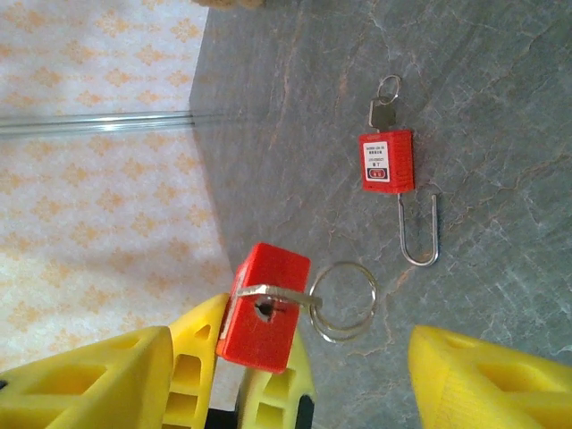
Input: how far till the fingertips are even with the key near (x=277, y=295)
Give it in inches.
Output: 0.9 inches.
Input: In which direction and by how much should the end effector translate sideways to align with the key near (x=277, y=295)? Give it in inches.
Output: 0.2 inches to the left.
